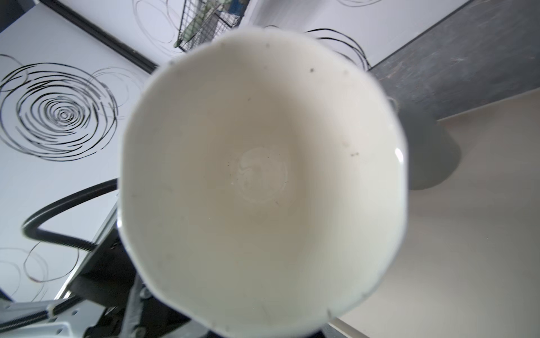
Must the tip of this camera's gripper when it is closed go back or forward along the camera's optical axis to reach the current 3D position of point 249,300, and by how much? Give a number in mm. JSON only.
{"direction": "back", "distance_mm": 26}

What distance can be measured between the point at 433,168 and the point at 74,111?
987 mm

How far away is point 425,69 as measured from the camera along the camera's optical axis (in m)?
0.324

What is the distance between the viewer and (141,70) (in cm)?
78.3

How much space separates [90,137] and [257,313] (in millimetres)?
874

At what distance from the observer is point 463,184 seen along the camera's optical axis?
8.17 inches

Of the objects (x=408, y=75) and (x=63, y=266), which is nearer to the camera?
(x=408, y=75)

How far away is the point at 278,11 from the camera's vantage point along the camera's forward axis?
478mm

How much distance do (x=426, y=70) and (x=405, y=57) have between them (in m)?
0.077

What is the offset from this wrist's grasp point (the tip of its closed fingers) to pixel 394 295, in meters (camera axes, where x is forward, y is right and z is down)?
(0.120, 0.148, 0.084)

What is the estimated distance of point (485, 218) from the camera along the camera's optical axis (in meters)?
0.181

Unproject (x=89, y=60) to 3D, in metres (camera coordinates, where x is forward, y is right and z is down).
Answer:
(0.704, -0.656, -0.376)

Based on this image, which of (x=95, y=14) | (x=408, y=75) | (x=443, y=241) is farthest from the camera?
(x=95, y=14)

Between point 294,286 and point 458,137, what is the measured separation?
289 mm

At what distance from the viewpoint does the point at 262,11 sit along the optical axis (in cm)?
49.3

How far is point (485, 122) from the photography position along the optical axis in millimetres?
216

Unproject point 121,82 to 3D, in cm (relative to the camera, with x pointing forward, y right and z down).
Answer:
(74.3, -56.2, -31.4)

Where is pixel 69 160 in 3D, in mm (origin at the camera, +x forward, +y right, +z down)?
(629, -653, -24)

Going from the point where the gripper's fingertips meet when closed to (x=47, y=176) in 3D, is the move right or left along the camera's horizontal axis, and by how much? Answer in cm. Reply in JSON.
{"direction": "left", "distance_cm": 69.2}

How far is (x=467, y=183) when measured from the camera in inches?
8.10

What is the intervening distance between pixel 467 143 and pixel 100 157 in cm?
93.6

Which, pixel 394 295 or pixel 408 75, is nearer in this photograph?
pixel 394 295

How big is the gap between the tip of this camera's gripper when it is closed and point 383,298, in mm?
210

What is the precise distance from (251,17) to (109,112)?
2.002ft

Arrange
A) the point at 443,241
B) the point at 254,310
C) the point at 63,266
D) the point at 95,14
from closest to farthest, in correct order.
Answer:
1. the point at 254,310
2. the point at 443,241
3. the point at 63,266
4. the point at 95,14

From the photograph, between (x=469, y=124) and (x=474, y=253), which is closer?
(x=474, y=253)

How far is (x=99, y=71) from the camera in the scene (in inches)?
28.11
